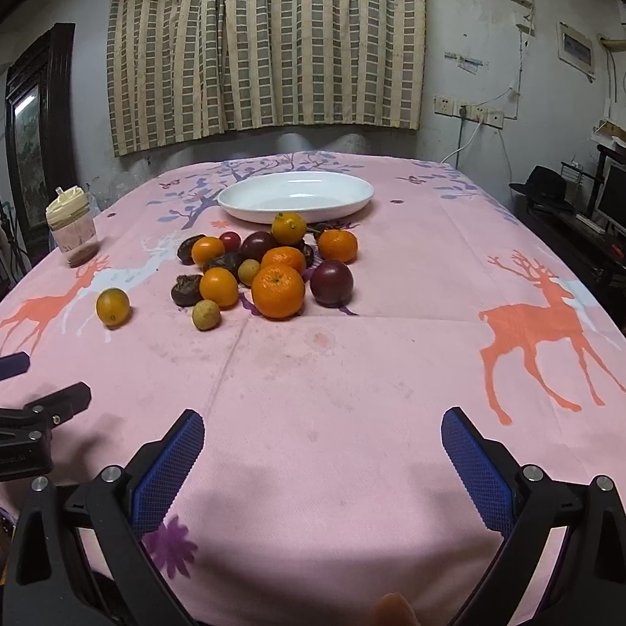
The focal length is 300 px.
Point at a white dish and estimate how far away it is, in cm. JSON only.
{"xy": [323, 196], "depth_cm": 49.1}
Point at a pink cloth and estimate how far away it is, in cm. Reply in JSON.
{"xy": [323, 496], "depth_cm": 13.6}
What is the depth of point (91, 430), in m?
0.157
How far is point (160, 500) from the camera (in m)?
0.066
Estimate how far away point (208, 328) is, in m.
0.238
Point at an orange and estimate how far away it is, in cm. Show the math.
Pixel: (278, 285)
Edge pixels: (278, 265), (278, 319)
Apparent size = 319 - 265 = 54 px
Actual size ~ 4.5 cm
Distance = focal length * actual size / apparent size = 300 * 4.5 / 54 = 25.0 cm
